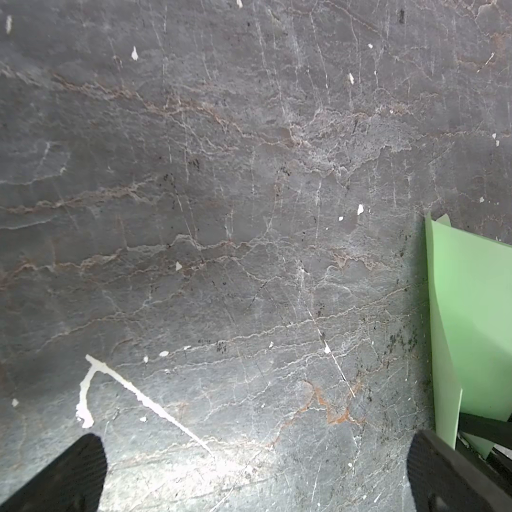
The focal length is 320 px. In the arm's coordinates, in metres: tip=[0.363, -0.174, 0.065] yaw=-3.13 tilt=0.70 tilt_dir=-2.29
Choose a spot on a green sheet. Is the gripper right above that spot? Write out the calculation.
Green sheet: at (502, 291)
Spot straight below the gripper: (194, 400)
Error right in the picture ≈ 0.192 m
Error up in the picture ≈ 0.042 m
Picture right, in the arm's axes = (cos(yaw), sin(yaw)) = (cos(-3.13), sin(-3.13)) = (-1.000, -0.012)
Picture up, in the arm's axes = (-sin(yaw), cos(yaw)) = (0.012, -1.000)
Move = error right × picture right + error up × picture up = 0.192 × (-1.000, -0.012) + 0.042 × (0.012, -1.000) = (-0.191, -0.044) m
Goal = tip + move = (0.363, -0.174) + (-0.191, -0.044) = (0.172, -0.218) m
Distance to move = √((-0.191)² + (-0.044)²) = 0.196 m
Lined up (within 0.02 m)? 0.196 ≥ 0.02, so no
